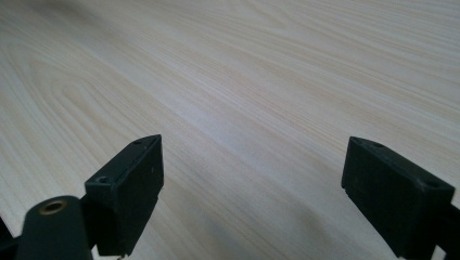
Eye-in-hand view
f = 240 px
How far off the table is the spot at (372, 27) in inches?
0.0
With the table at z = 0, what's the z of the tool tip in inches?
1.1
